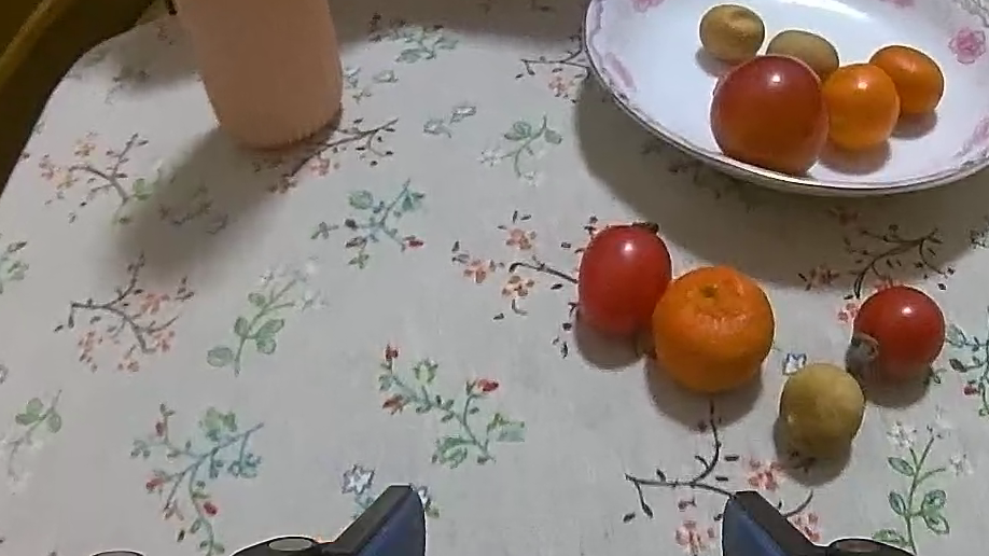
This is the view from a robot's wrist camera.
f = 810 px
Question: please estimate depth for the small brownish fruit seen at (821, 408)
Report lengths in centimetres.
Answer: 21.3

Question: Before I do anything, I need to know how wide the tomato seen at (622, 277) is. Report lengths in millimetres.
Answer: 27

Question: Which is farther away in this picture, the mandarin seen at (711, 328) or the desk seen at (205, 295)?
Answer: desk

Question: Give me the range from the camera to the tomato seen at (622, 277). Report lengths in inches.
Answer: 9.3

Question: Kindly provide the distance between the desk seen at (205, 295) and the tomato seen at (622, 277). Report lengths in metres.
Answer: 0.147

